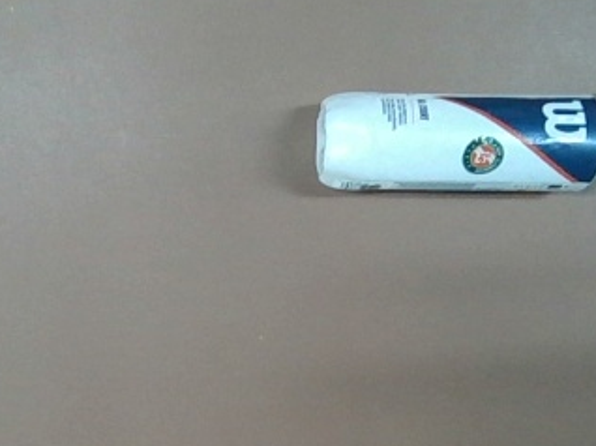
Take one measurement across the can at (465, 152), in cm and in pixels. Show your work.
Actual span ~ 7.0 cm
Edge pixels: (465, 190), (466, 96)
Span in the image = sqrt((466 - 465)**2 + (190 - 96)**2) = 94 px
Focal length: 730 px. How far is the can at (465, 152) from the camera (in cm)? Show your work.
Distance from the camera = focal length * actual span / span in the image = 730 * 7.0 / 94 = 54.4 cm
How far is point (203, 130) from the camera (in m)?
0.614
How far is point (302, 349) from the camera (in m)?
0.648
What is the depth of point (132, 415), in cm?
66.6
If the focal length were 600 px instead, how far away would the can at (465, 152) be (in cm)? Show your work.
Distance from the camera = focal length * actual span / span in the image = 600 * 7.0 / 94 = 44.7 cm
